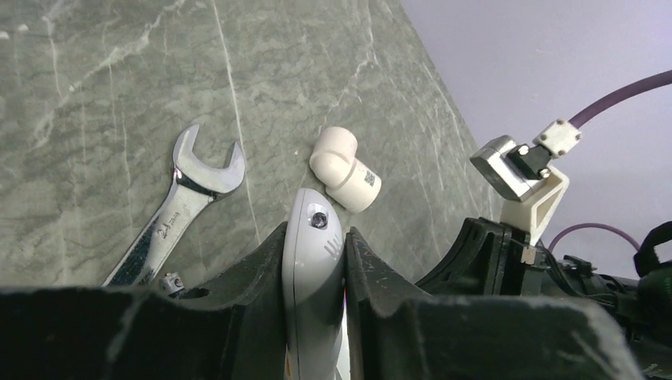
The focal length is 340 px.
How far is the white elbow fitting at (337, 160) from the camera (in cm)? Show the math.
Physical span ≈ 6.8 cm
Edges: (321, 135), (368, 206)
Span in pixels = sqrt((368 - 321)^2 + (206 - 135)^2) = 85 px
Distance from the camera = focal length * physical span / span in pixels = 340 * 6.8 / 85 = 27.2 cm
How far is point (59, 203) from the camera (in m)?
0.16
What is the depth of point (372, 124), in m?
0.37
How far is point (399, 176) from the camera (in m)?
0.37
